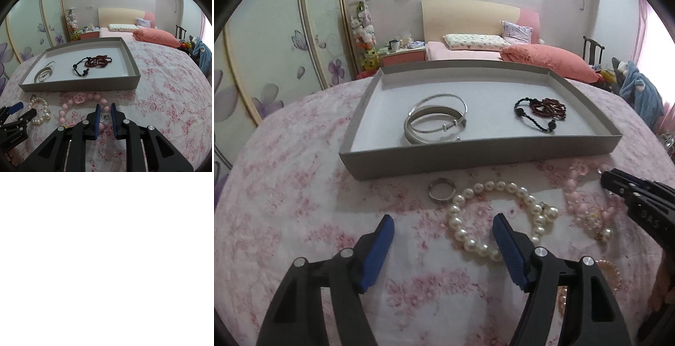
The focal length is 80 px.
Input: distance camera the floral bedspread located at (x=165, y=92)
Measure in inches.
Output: 5.4 inches
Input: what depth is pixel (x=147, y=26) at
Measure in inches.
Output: 57.3 inches
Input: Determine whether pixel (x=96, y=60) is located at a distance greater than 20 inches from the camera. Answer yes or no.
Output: No
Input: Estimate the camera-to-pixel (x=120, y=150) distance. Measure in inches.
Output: 3.4 inches
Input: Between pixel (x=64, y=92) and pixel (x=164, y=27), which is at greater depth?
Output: Pixel (x=164, y=27)
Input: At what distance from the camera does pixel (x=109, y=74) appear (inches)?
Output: 7.0 inches
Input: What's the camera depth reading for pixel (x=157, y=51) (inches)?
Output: 9.9 inches
